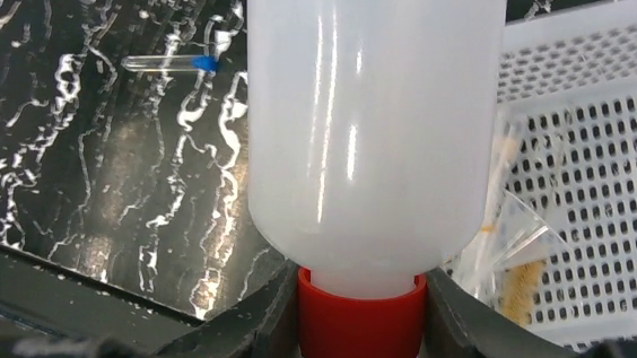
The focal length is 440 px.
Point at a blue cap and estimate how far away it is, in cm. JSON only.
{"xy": [201, 62], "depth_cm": 38.7}
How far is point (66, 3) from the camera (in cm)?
40.9
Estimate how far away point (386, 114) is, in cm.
8.0
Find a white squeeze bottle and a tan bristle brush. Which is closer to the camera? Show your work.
White squeeze bottle: pixel (375, 23), depth: about 7.7 cm
Tan bristle brush: pixel (523, 278), depth: about 35.1 cm
Depths: 7.7 < 35.1
Closer to the camera: white squeeze bottle
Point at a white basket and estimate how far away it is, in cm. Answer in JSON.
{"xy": [624, 77], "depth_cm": 32.2}
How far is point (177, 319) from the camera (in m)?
0.422
